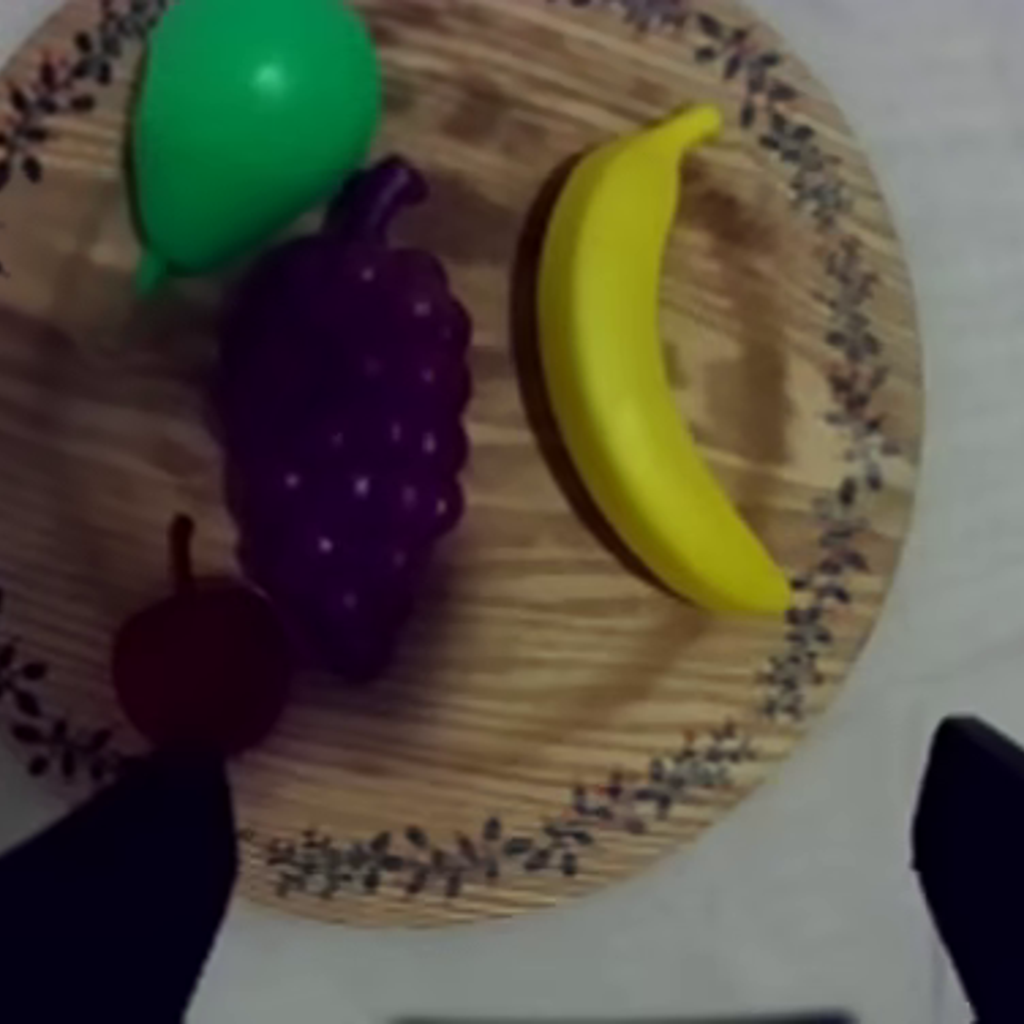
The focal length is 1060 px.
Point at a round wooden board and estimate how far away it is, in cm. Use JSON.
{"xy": [584, 712], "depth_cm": 32.5}
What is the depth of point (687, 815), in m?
0.328
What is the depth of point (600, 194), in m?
0.282
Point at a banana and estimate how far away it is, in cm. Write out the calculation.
Position in the image: (646, 477)
Edges: (616, 139), (682, 595)
Span in the image = √((682 - 616)² + (595 - 139)²) = 461 px
Actual span ≈ 13.3 cm
Distance = focal length × actual span / span in the image = 1060 × 13.3 / 461 = 30.6 cm
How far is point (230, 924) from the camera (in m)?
0.310
